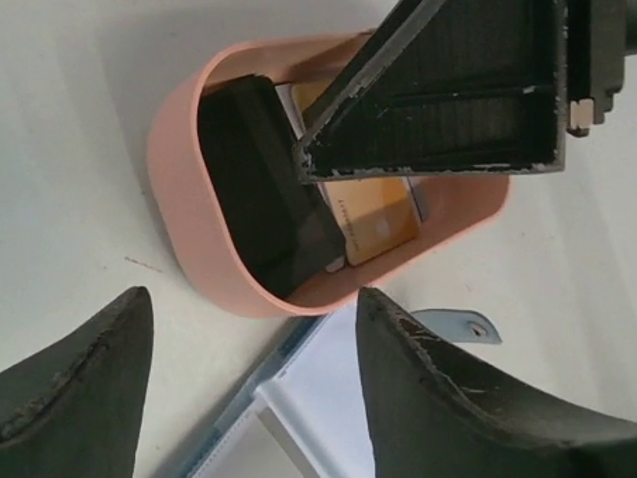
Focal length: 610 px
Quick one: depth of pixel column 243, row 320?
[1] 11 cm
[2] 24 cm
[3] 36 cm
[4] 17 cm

[2] 24 cm

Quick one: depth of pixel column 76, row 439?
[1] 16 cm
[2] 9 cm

[2] 9 cm

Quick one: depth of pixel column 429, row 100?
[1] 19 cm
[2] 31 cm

[1] 19 cm

